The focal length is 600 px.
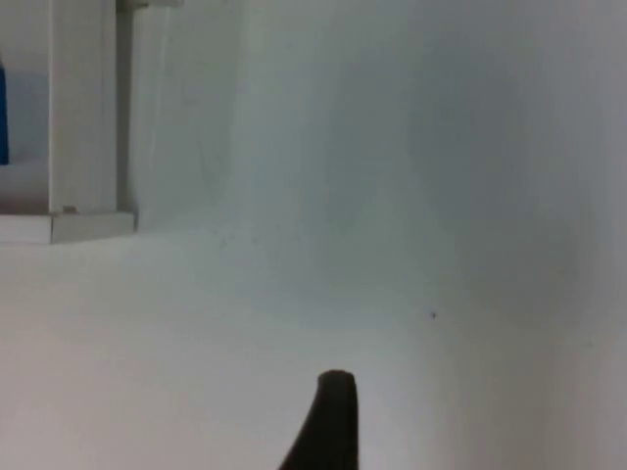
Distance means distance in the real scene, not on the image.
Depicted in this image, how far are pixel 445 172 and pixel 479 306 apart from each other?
0.07m

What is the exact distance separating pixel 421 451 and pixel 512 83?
0.614 ft

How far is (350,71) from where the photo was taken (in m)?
0.31

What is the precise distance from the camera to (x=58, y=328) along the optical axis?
0.33 meters

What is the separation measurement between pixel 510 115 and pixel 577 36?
49 millimetres

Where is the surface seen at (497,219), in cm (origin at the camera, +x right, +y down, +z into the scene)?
(9.1, -1.6, 29.5)

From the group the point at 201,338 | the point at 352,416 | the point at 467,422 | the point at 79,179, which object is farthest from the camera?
the point at 201,338

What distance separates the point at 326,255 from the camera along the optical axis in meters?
0.31

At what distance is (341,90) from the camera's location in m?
0.31

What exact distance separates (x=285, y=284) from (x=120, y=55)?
0.15m

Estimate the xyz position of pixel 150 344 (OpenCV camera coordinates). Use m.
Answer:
(-0.086, 0.049, 0.317)

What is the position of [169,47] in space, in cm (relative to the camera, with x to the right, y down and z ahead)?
(-7.7, -11.1, 32.4)

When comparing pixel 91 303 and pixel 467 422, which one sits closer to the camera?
pixel 467 422

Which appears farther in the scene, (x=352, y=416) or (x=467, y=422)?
(x=467, y=422)

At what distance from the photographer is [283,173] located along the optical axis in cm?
31.1

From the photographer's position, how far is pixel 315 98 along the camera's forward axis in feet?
1.02

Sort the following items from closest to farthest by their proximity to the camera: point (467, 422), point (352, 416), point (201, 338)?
point (352, 416), point (467, 422), point (201, 338)

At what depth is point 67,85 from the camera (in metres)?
0.26

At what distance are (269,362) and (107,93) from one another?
0.513ft

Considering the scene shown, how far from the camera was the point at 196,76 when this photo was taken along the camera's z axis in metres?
0.32

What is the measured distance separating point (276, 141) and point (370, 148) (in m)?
0.05

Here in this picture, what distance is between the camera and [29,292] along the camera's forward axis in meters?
0.33
